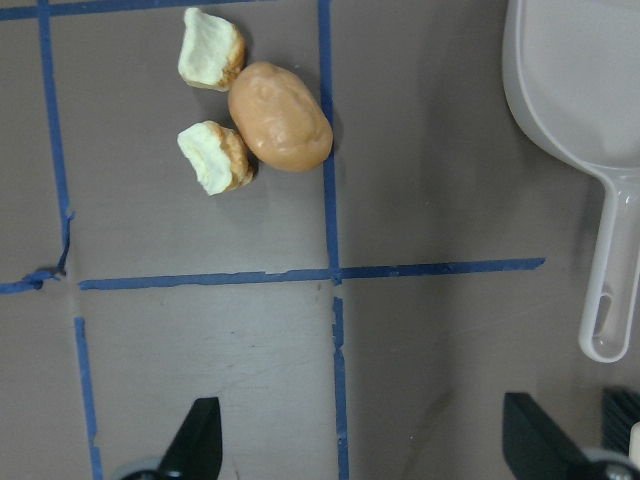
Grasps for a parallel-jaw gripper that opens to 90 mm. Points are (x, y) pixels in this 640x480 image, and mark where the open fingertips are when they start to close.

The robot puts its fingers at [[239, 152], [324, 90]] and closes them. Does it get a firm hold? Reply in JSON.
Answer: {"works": true}

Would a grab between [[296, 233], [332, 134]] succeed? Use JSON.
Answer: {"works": false, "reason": "finger_hits_object"}

